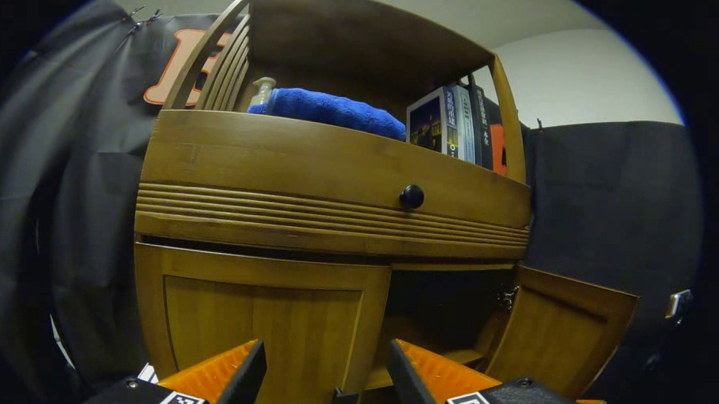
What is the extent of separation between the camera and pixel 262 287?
207 mm

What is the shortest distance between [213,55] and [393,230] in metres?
0.742

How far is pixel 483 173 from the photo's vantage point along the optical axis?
0.991 ft

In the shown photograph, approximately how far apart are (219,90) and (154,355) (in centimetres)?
50.9

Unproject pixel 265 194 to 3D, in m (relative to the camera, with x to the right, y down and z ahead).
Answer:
(-0.080, -0.009, 0.205)

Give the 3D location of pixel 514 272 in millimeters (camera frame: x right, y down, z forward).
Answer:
(259, 121, 344)

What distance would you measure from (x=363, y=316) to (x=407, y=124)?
1.781ft

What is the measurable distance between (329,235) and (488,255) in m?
0.217

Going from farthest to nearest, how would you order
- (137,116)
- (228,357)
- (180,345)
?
1. (137,116)
2. (180,345)
3. (228,357)

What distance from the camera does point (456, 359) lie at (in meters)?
0.353

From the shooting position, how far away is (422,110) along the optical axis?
0.557 metres

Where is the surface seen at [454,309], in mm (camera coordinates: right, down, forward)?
(208, 250, 462)

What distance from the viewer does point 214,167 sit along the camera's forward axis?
0.620 feet

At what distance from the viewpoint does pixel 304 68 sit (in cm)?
61.7

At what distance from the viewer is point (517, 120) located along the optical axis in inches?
15.60

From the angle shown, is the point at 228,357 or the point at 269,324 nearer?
the point at 228,357

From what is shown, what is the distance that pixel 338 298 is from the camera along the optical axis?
9.33 inches

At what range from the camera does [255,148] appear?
8.01 inches

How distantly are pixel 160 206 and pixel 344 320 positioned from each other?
22.4 cm

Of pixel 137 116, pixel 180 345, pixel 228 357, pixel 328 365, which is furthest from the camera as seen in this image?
pixel 137 116

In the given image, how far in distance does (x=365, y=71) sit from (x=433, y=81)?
0.625 feet

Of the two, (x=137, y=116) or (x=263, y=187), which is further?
(x=137, y=116)

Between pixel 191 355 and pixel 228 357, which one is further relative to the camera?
pixel 191 355
